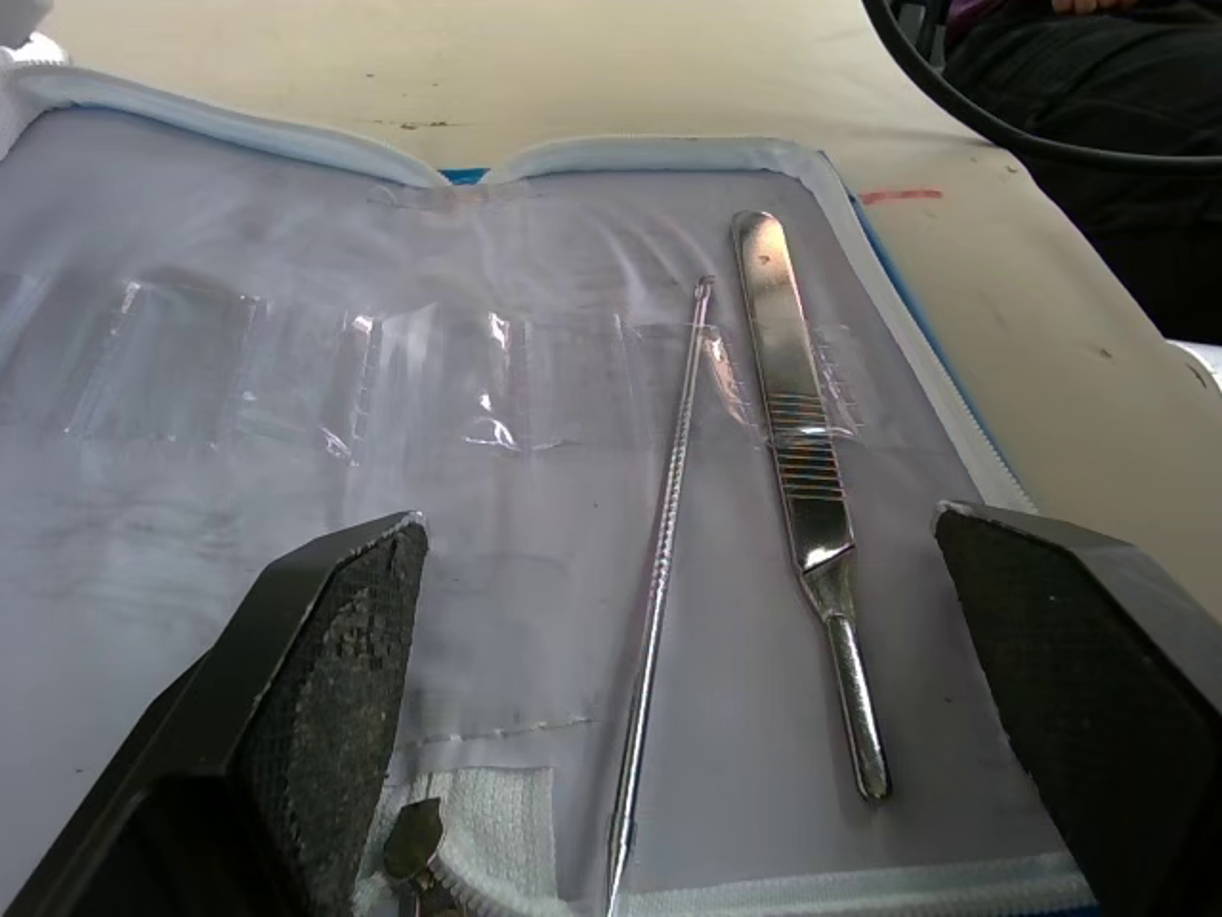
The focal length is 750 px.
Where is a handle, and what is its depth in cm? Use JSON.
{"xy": [842, 631], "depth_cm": 9.1}
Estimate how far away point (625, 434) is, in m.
0.11
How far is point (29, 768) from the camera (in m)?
0.08
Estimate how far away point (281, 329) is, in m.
0.12
